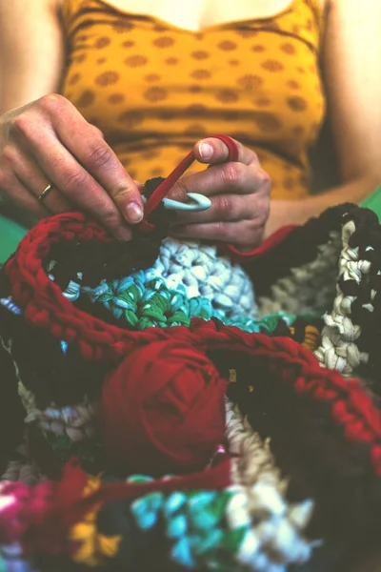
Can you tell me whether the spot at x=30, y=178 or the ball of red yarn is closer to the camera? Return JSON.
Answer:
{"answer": "ball of red yarn"}
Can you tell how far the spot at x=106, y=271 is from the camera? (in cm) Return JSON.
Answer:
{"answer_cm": 53.8}
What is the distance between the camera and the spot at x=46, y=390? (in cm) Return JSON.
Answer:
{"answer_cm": 48.6}
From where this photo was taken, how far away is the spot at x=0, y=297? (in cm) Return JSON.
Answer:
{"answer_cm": 50.4}
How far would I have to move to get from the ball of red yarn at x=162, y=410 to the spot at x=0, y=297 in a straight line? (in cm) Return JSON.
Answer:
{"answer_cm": 13.5}
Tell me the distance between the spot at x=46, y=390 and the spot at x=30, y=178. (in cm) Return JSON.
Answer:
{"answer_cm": 21.3}
